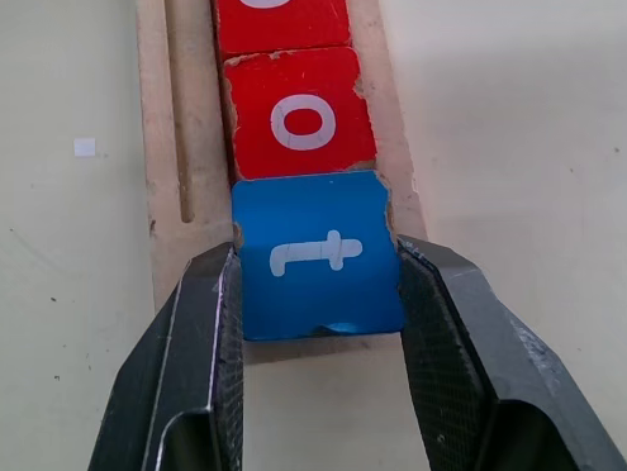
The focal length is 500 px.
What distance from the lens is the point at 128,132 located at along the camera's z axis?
11.7cm

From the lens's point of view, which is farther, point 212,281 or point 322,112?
point 322,112

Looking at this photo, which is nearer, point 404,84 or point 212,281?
point 212,281

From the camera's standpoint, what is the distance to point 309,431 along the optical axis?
0.315 feet

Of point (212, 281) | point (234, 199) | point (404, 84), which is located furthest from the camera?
point (404, 84)

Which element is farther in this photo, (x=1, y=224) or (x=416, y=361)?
(x=1, y=224)

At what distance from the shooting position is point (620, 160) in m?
0.126

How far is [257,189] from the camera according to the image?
100 millimetres

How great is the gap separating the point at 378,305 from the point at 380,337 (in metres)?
0.017

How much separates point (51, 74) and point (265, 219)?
0.071 metres

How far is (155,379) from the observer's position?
2.44 inches

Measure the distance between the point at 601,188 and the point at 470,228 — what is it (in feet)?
0.111

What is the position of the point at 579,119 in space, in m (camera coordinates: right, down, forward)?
(0.066, -0.029, 0.128)

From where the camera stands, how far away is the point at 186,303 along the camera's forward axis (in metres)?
0.073

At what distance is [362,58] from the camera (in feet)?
0.396

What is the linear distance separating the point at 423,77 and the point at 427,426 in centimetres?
8.5

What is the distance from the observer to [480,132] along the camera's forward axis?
125 millimetres

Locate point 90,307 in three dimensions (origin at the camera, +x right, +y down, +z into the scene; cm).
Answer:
(-4.9, 1.6, 10.7)

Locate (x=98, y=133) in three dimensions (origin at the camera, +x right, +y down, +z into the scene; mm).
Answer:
(-52, -25, 116)

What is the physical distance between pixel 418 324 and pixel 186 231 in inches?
2.09

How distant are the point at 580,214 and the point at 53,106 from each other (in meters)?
0.129

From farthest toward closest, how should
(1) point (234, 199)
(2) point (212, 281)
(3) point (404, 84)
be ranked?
(3) point (404, 84)
(1) point (234, 199)
(2) point (212, 281)

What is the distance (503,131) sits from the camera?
0.413ft
